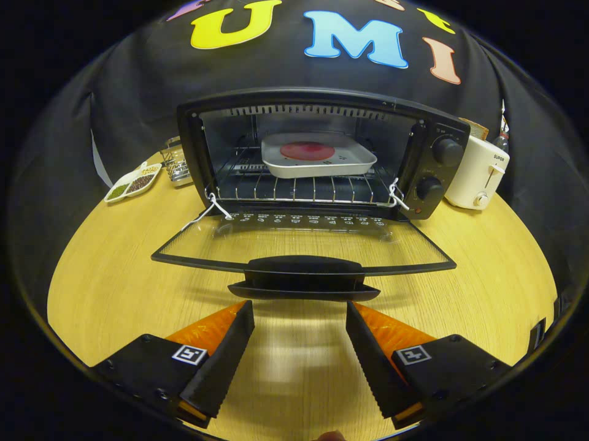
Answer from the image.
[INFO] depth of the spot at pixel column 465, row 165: 0.241m
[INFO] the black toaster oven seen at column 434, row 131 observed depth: 0.151m
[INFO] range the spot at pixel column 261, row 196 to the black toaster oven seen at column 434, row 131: 0.220m
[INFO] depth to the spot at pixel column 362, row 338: 0.095m
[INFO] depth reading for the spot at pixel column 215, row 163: 0.217m
